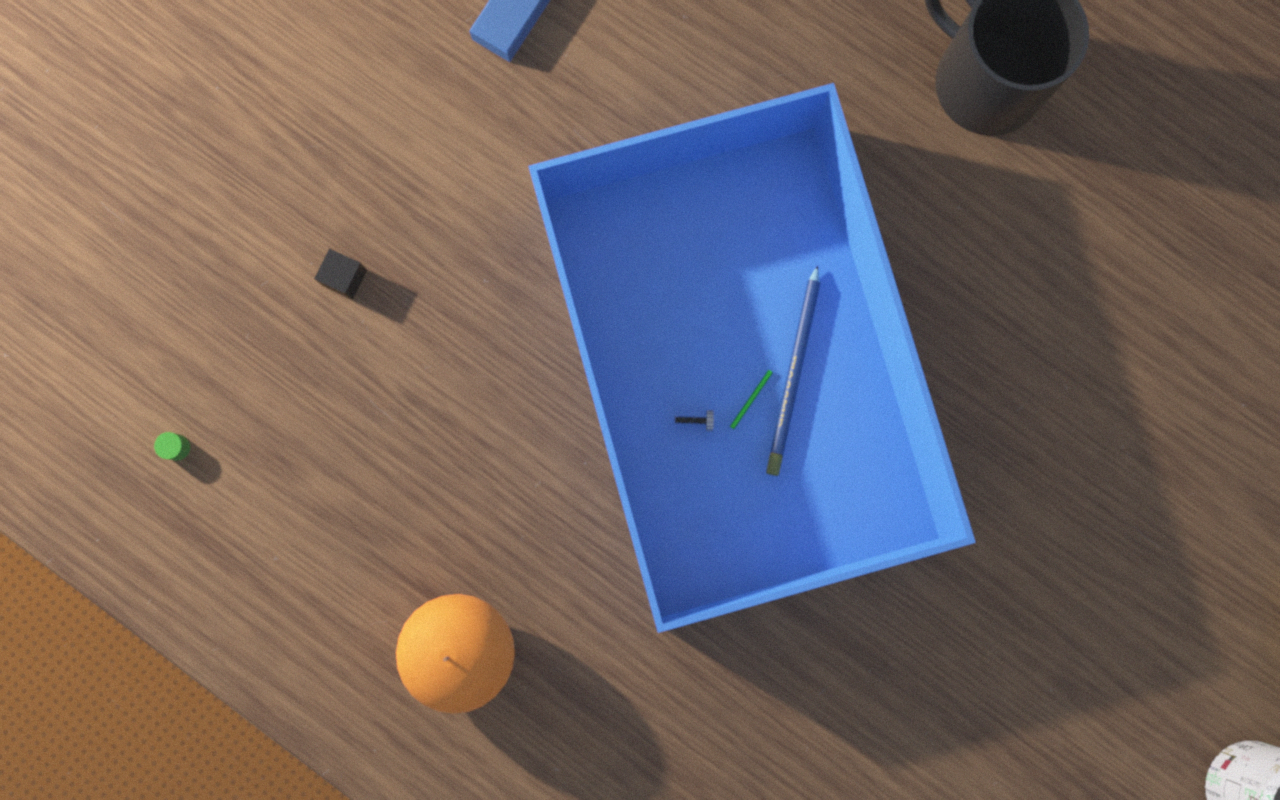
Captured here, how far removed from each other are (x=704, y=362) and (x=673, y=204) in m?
0.111

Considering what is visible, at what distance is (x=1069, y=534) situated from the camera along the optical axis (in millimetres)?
839

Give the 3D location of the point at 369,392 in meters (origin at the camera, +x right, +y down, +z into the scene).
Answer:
(-0.183, -0.005, 0.850)

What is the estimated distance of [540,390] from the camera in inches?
33.46

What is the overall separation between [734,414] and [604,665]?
0.614 feet

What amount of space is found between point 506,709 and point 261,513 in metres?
0.209

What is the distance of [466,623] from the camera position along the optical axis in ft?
2.530

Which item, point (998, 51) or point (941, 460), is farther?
point (998, 51)

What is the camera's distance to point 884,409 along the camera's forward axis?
84.5 cm

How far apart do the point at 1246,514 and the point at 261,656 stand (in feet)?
2.168

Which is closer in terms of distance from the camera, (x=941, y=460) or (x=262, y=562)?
(x=941, y=460)

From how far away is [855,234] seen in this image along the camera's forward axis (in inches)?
32.78

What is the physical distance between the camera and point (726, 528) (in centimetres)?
83.6

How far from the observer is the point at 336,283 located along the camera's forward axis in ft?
2.739

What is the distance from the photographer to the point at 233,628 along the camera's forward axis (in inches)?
32.76

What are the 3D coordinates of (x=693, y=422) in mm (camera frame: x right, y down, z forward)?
(36, 15, 836)

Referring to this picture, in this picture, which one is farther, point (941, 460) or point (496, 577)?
point (496, 577)
